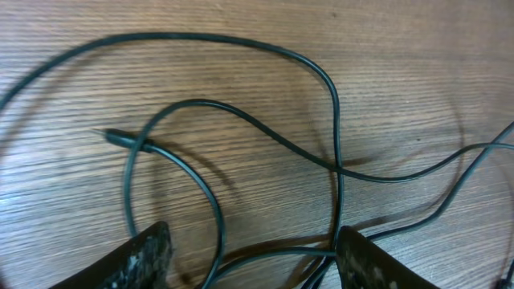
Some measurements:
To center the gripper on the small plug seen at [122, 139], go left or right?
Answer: left
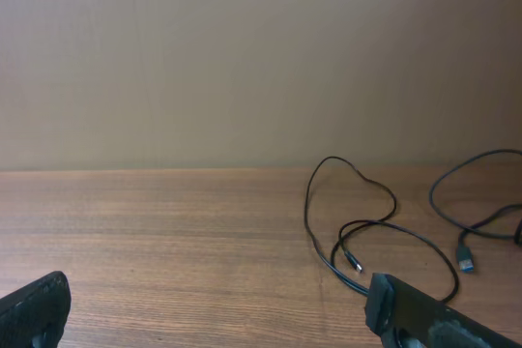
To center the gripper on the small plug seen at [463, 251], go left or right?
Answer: right
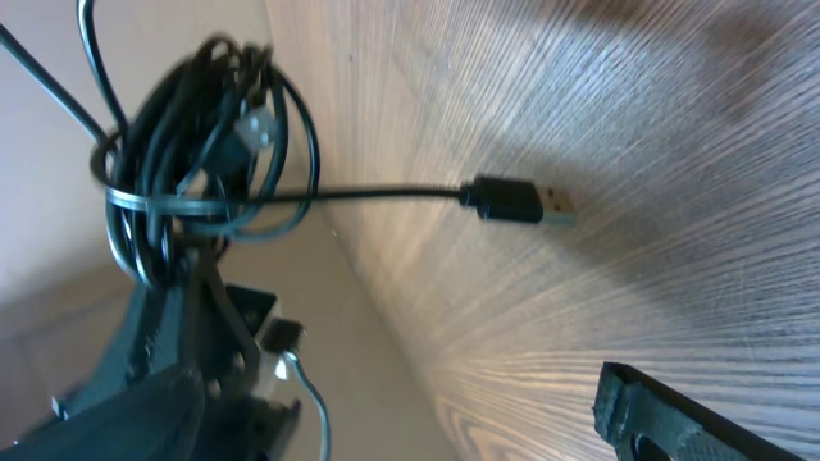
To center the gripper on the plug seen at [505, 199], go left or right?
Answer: right
